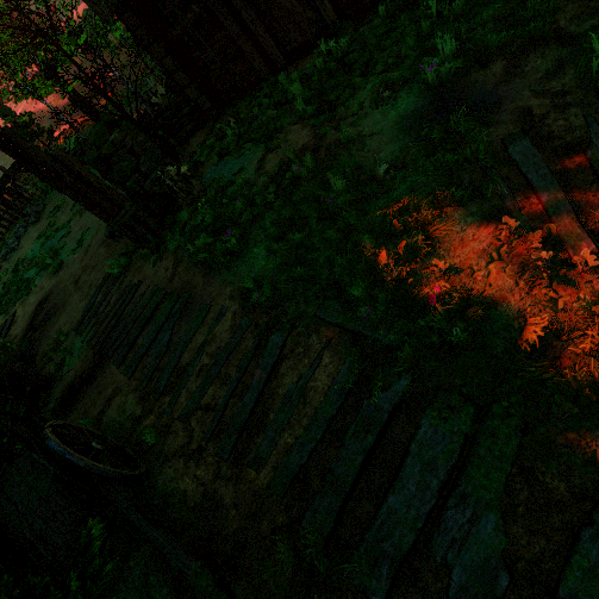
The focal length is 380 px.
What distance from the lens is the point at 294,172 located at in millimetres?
5226

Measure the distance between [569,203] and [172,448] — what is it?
4.44 meters

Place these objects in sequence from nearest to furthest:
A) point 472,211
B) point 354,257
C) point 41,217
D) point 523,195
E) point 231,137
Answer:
point 523,195 < point 472,211 < point 354,257 < point 231,137 < point 41,217

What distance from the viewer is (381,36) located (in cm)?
616

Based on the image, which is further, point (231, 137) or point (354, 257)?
point (231, 137)

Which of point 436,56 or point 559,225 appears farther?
point 436,56

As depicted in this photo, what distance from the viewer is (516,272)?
3013mm

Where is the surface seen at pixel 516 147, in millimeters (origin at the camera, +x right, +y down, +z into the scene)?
(1944, -1387, 3545)

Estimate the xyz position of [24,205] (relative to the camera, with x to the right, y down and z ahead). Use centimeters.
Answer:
(-1600, -548, 2087)

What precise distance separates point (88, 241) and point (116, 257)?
2.76 metres

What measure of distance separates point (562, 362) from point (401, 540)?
156cm

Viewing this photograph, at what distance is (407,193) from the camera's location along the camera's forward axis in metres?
4.08

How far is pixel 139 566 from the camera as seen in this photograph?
359cm

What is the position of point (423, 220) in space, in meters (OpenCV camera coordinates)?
(1.17, -0.76, 3.71)

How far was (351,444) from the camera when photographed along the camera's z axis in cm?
311

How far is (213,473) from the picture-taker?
3.78 meters

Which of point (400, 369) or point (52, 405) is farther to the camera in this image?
point (52, 405)

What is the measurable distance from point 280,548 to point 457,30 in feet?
19.8

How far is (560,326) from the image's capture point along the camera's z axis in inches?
104

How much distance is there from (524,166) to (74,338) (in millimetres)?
8166

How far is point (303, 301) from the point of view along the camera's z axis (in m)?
4.30

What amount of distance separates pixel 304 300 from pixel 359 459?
1.81 m

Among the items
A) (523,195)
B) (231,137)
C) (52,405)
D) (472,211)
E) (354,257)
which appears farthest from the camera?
(231,137)
